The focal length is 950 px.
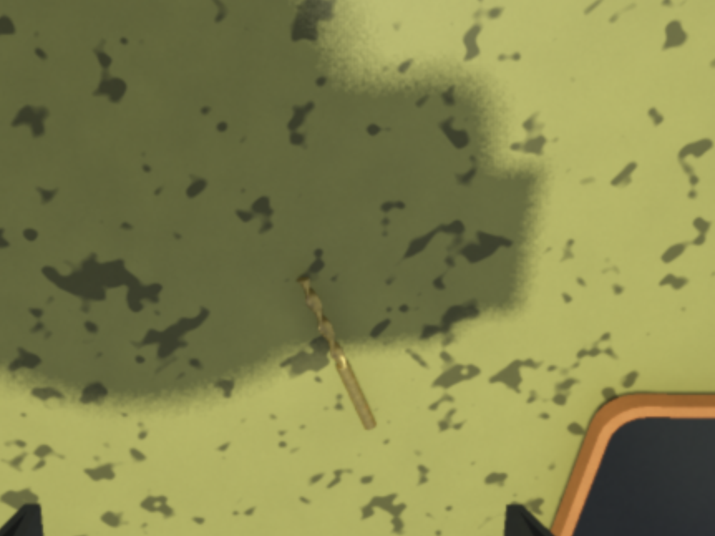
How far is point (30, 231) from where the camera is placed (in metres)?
0.199

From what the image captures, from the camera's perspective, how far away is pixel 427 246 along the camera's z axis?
0.221 m

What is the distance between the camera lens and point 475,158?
0.211 m

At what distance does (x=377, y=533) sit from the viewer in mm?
270

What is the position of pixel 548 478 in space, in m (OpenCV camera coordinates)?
(0.052, 0.058, 0.270)

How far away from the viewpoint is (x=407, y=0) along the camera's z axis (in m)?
0.189

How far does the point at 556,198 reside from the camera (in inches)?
8.71

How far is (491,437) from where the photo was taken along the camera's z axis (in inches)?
10.15

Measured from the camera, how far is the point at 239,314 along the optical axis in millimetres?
221

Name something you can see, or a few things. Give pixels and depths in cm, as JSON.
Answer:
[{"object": "phone", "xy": [690, 506], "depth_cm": 27.5}]

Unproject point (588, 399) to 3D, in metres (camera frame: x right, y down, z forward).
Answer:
(0.059, 0.034, 0.257)
